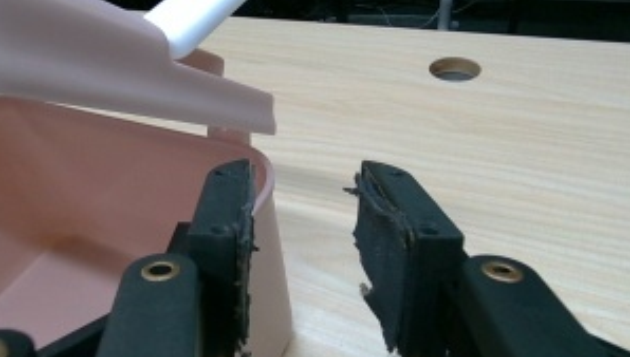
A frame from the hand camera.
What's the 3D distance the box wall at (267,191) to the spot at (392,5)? 82.8 inches.
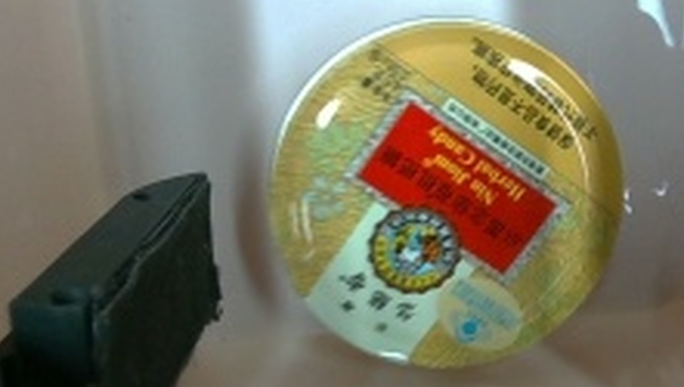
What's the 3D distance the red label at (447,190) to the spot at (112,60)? 3.0 inches.
